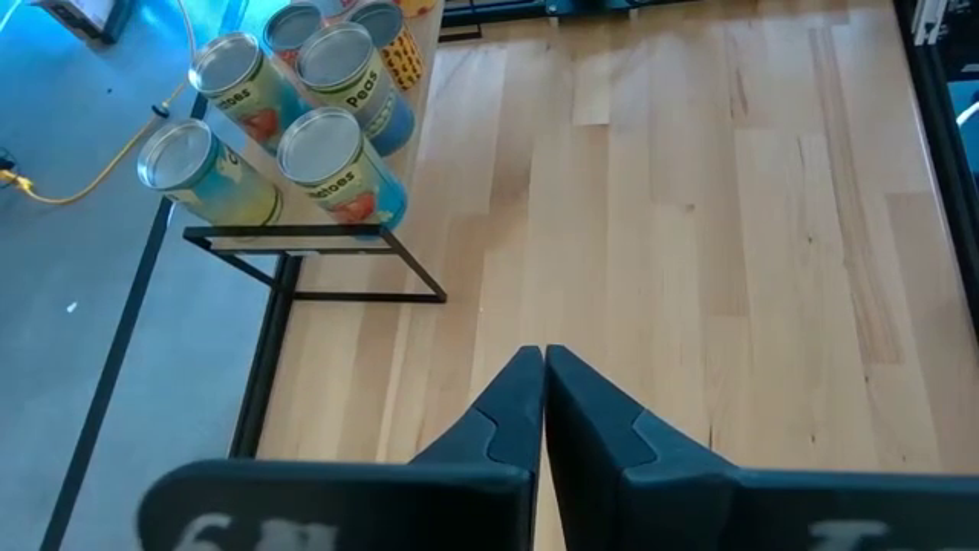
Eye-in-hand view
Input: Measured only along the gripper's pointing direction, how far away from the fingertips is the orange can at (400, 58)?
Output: 41.9 cm.
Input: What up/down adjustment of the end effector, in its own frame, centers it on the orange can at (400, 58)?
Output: Up 9.4 cm.
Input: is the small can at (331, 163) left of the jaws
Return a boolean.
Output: True
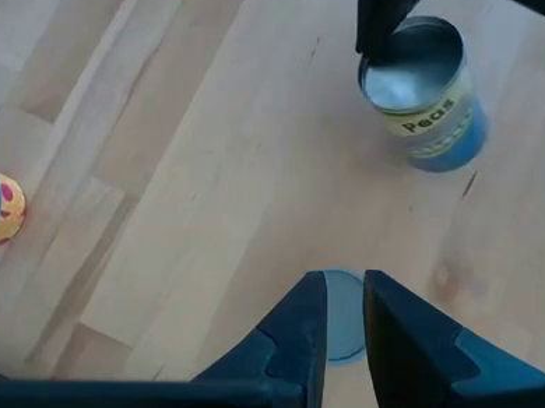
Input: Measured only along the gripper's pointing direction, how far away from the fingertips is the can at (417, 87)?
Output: 20.1 cm.
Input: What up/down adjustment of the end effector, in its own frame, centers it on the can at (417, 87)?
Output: Up 3.3 cm.
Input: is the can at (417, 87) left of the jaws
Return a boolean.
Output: False
